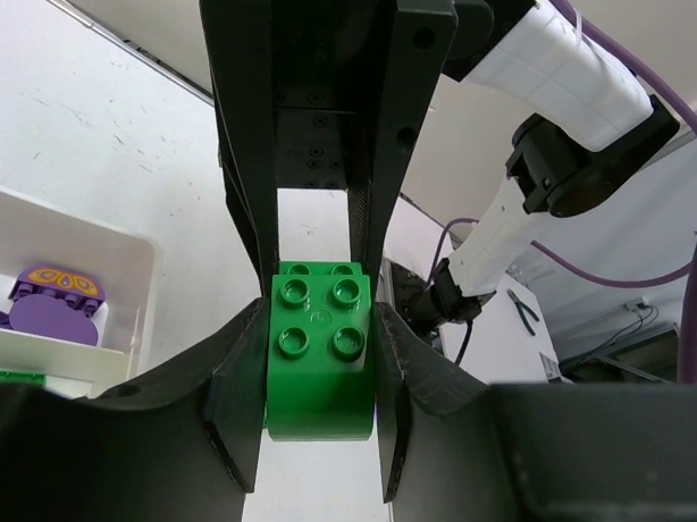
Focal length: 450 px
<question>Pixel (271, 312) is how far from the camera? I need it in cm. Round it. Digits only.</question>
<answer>14</answer>
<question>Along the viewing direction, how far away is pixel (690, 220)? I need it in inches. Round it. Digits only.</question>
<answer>44</answer>
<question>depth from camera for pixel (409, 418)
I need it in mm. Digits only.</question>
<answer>65</answer>
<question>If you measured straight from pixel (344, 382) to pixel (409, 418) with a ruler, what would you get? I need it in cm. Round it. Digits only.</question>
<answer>7</answer>
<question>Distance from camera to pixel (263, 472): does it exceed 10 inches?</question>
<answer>Yes</answer>
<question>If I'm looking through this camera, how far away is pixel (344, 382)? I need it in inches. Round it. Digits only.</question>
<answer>5</answer>
